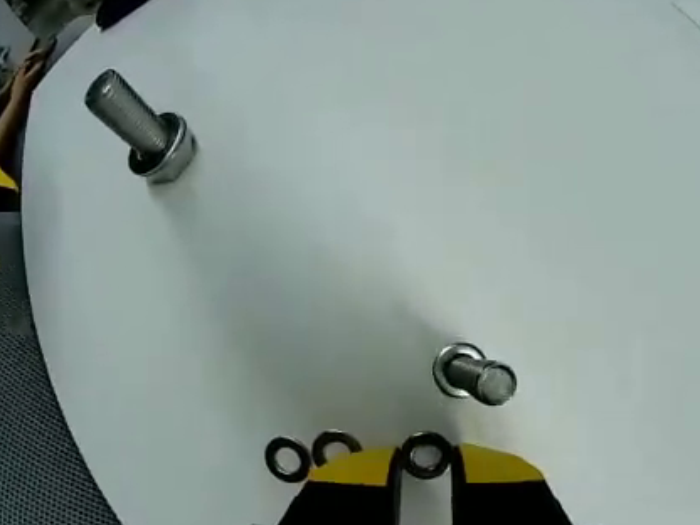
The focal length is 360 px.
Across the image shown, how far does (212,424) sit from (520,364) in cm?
12.8

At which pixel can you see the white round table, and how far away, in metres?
(524,143), 0.141 metres

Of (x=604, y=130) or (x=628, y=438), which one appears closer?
(x=628, y=438)

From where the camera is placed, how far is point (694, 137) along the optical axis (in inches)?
4.99

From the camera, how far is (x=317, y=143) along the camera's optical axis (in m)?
0.16

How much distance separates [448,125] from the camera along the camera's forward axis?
14.8cm

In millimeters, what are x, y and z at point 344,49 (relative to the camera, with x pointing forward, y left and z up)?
(172, 8, 118)

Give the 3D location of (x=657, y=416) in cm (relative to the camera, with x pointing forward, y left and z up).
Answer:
(9.9, -12.9, -6.5)

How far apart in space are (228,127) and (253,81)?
3.2 centimetres

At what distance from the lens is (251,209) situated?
0.15 metres

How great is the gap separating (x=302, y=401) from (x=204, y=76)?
0.634 feet

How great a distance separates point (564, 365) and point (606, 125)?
0.12 m

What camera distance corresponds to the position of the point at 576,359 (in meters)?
0.11

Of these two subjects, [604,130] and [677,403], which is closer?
[677,403]

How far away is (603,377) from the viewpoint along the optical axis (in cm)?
10.9

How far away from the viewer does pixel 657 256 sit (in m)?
0.12

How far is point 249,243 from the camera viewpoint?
0.15m
